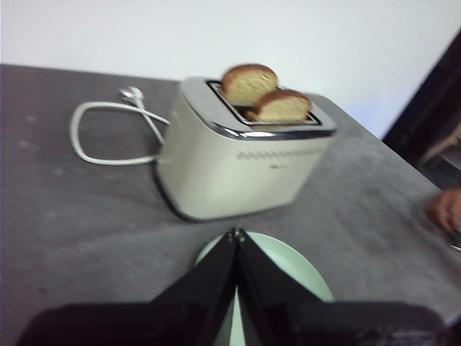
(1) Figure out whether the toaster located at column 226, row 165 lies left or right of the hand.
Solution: left
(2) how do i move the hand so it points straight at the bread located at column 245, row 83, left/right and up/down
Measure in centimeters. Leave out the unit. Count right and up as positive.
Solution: 1.5, 2.7
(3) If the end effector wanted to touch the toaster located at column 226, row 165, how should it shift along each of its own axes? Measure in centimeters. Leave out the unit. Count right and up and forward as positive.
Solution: -1.2, -6.9, 29.1
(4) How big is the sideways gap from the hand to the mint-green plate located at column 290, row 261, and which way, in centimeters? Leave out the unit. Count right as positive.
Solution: 8.4
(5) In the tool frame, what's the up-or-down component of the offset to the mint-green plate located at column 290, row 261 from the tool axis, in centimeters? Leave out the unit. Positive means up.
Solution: -22.8
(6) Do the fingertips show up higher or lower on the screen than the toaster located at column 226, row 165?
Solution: Lower.
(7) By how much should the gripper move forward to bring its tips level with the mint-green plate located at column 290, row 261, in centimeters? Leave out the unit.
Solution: 30.4
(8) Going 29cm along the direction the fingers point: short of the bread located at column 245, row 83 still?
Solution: Yes.
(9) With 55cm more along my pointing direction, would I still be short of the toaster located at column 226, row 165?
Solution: No.
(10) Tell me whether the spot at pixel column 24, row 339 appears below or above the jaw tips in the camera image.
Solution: Below.
